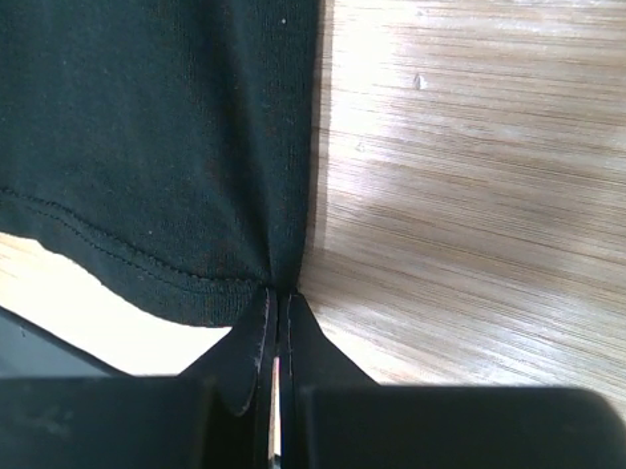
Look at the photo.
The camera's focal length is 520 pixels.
distance camera to the spot at pixel (532, 67): 9.5 cm
farthest of the spot at pixel (584, 177) and the spot at pixel (290, 114): the spot at pixel (290, 114)
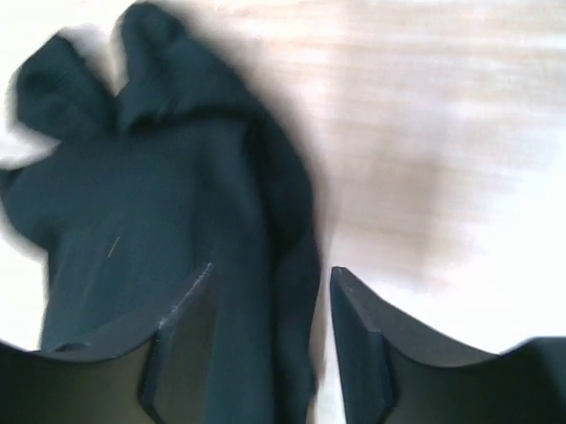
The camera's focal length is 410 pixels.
distance camera to the spot at pixel (370, 375): 8.1 cm
farthest of the spot at pixel (102, 242) and the spot at pixel (478, 214): the spot at pixel (102, 242)
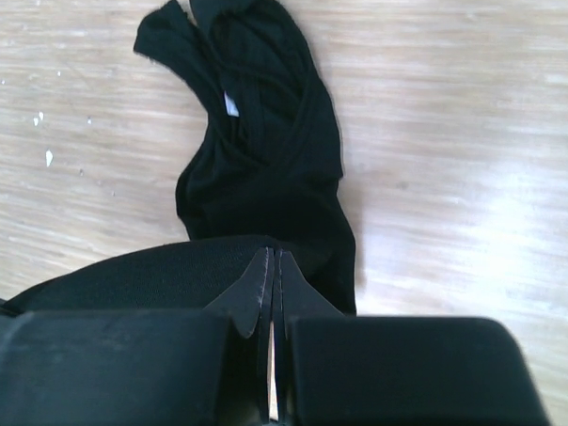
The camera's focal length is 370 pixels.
distance camera to the spot at pixel (116, 14): 33.9 cm
farthest of the spot at pixel (323, 108) and the spot at pixel (88, 105): the spot at pixel (88, 105)
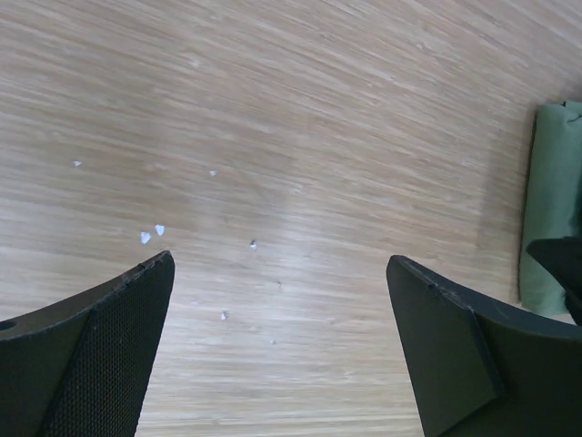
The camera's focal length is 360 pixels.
distance camera to the spot at pixel (201, 103): 23.5 cm
farthest of the spot at pixel (449, 197) and the spot at pixel (417, 326): the spot at pixel (449, 197)
